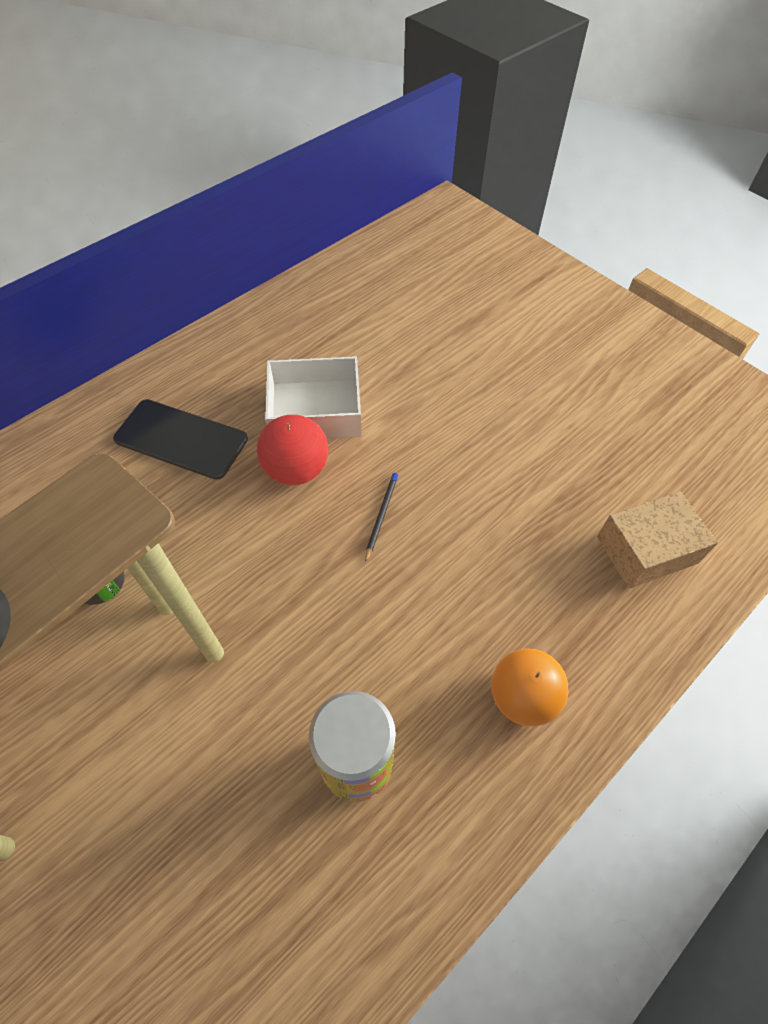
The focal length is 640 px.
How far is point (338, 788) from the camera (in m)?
0.517
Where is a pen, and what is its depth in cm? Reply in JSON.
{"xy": [381, 515], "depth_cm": 71.9}
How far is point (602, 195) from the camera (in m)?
2.381
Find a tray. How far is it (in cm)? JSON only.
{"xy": [316, 393], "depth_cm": 81.8}
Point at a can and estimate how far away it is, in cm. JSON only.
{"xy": [353, 745], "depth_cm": 48.0}
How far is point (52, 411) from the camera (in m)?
0.804
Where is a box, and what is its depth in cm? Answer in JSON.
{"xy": [655, 539], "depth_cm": 65.8}
